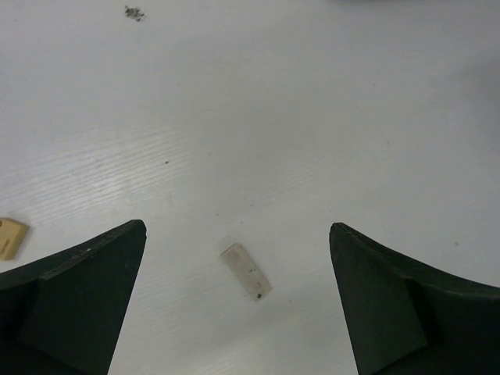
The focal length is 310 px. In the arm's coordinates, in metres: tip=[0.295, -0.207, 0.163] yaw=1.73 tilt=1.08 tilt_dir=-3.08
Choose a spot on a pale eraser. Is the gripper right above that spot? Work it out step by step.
Pale eraser: pixel (237, 258)
Going straight down, the gripper lands at: (216, 238)
Offset right in the picture ~ 0.019 m
Offset up in the picture ~ -0.019 m
Picture right, in the arm's axes = (cos(yaw), sin(yaw)) = (cos(1.73), sin(1.73)) = (-0.159, 0.987)
Picture up, in the arm's axes = (-sin(yaw), cos(yaw)) = (-0.987, -0.159)
Move = offset right * picture right + offset up * picture up = 0.019 * (-0.159, 0.987) + (-0.019) * (-0.987, -0.159) = (0.016, 0.022) m
Target = tip + move = (0.295, -0.207) + (0.016, 0.022) = (0.311, -0.185) m
Length of the move = sqrt(0.016**2 + 0.022**2) = 0.027 m
Lined up (within 0.02 m)? 0.027 >= 0.02, so no
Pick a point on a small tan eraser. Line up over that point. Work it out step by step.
Small tan eraser: pixel (12, 230)
Going straight down, the gripper lands at: (216, 238)
Offset right in the picture ~ -0.176 m
Offset up in the picture ~ 0.004 m
Picture right, in the arm's axes = (cos(yaw), sin(yaw)) = (cos(1.73), sin(1.73)) = (-0.159, 0.987)
Picture up, in the arm's axes = (-sin(yaw), cos(yaw)) = (-0.987, -0.159)
Move = offset right * picture right + offset up * picture up = -0.176 * (-0.159, 0.987) + 0.004 * (-0.987, -0.159) = (0.024, -0.174) m
Target = tip + move = (0.295, -0.207) + (0.024, -0.174) = (0.319, -0.381) m
Length of the move = sqrt(0.024**2 + (-0.174)**2) = 0.176 m
Lined up already (within 0.02 m)? 0.176 >= 0.02, so no
